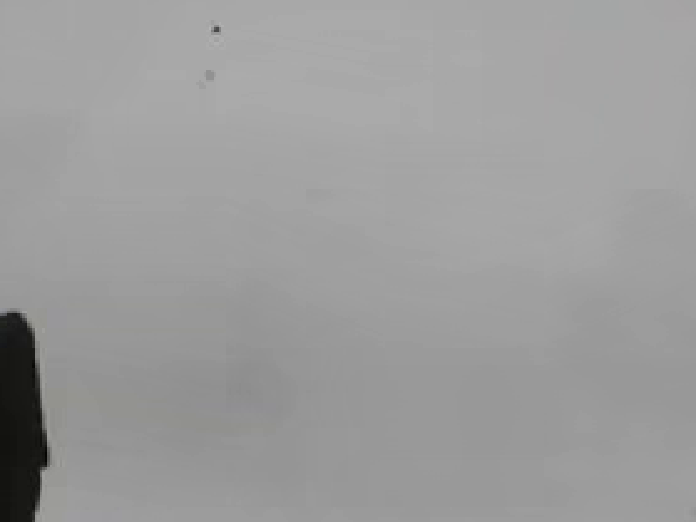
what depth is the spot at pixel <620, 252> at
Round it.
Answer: Roughly 0.37 metres from the viewpoint.
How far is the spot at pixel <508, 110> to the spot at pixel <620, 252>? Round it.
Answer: Straight line: 0.06 metres.
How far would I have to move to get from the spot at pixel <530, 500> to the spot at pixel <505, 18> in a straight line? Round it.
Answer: Close to 0.16 metres.
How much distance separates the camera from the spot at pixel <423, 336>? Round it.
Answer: The spot at pixel <423, 336> sits about 0.36 metres away.
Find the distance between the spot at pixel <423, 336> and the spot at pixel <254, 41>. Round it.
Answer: That's roughly 0.12 metres.
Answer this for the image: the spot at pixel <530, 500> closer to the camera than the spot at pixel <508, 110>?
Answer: Yep.
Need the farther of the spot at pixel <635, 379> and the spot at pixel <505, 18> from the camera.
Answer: Looks like the spot at pixel <505, 18>.
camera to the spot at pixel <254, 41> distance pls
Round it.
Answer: About 0.41 metres from the camera.
